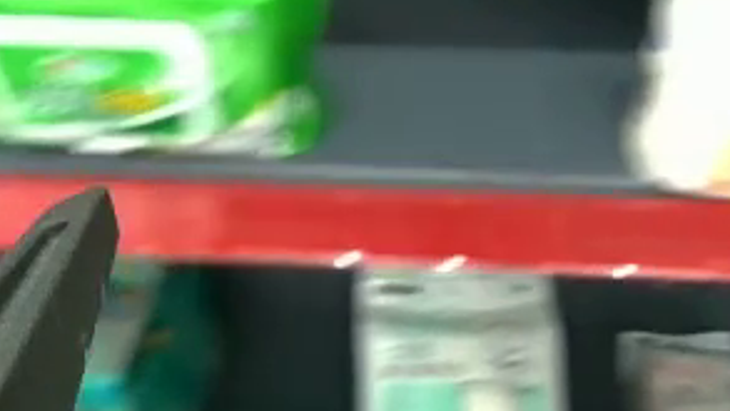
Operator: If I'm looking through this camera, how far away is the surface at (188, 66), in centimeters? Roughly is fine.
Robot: That's 38 cm.
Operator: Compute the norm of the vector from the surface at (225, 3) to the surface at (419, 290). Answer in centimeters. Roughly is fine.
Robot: It's about 42 cm.
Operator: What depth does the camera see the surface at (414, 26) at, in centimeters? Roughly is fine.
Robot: Looks like 53 cm.
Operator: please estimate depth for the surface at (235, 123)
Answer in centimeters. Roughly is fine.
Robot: About 41 cm.
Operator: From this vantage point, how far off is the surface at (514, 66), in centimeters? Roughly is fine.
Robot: It's about 50 cm away.
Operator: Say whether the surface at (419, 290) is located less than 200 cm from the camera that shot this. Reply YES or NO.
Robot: YES.
